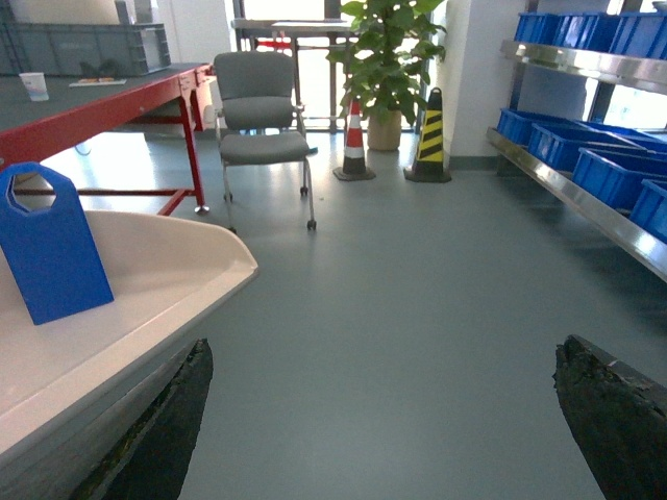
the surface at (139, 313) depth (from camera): 0.27 m.
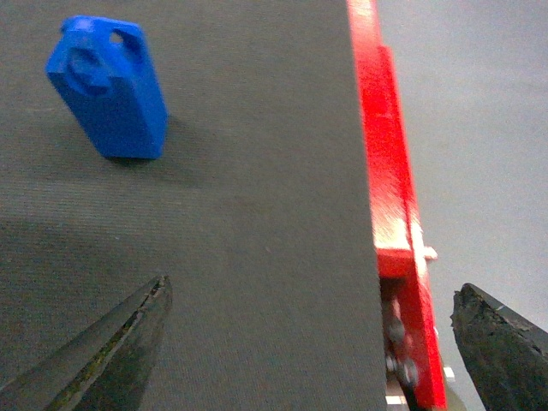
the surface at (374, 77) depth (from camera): 0.33 m.
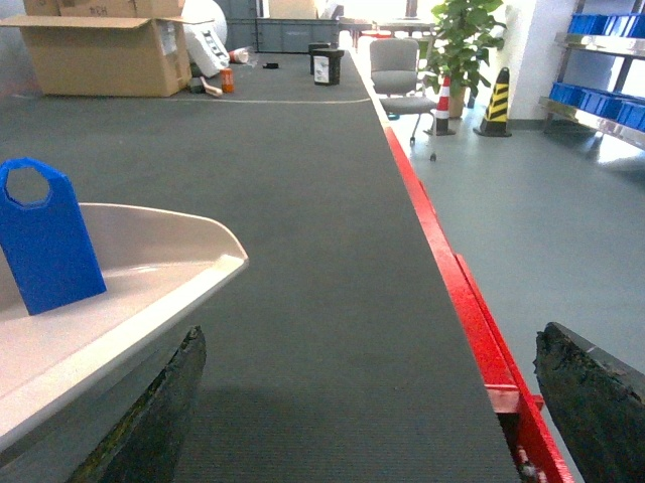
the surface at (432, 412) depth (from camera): 0.33 m.
